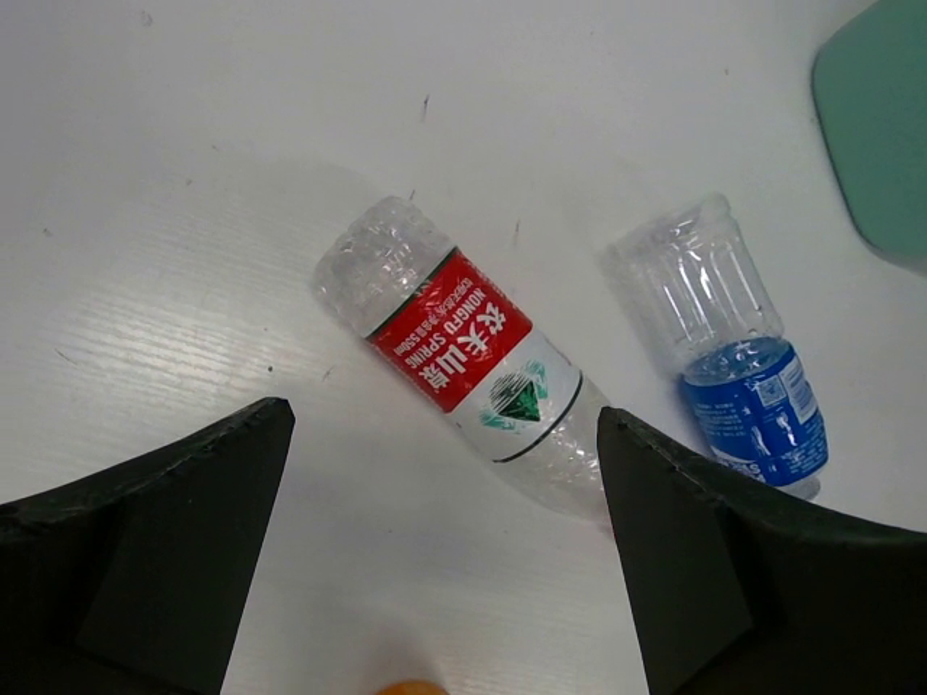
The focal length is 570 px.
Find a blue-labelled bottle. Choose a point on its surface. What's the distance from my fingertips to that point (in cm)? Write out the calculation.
Where the fingertips would meet: at (440, 416), depth: about 14.9 cm
Blue-labelled bottle: at (690, 281), depth: about 32.1 cm
Ahead = object depth - fingertip depth = 32.1 - 14.9 = 17.2 cm
Right of the fingertips: about 13.4 cm
Down from the fingertips: about -5.7 cm
Straight-line distance = sqrt(ahead^2 + right^2 + down^2) = sqrt(17.2^2 + 13.4^2 + (-5.7)^2) = 22.5 cm
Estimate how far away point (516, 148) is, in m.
0.33
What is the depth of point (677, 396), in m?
0.35
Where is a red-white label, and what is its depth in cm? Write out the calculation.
Position in the image: (458, 326)
Edge pixels: (409, 376), (495, 286)
Size in the image = sqrt((495 - 409)^2 + (376 - 286)^2) = 124 px
True size: about 5.6 cm
Depth = focal length * true size / size in the image = 570 * 5.6 / 124 = 25.7 cm
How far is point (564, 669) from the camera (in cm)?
31.5
